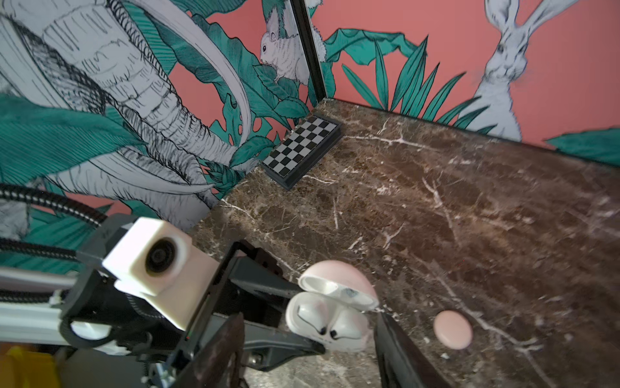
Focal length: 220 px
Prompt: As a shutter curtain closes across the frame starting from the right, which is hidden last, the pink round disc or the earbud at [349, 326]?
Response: The earbud.

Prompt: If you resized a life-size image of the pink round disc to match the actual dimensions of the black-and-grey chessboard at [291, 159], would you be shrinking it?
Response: No.

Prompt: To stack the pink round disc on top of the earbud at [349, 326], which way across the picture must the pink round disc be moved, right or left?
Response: Left.

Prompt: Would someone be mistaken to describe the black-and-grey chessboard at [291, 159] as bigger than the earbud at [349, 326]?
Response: No.

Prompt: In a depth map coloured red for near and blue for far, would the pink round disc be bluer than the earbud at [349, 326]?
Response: Yes.

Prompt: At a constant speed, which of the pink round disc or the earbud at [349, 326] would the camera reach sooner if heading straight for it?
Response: The earbud.

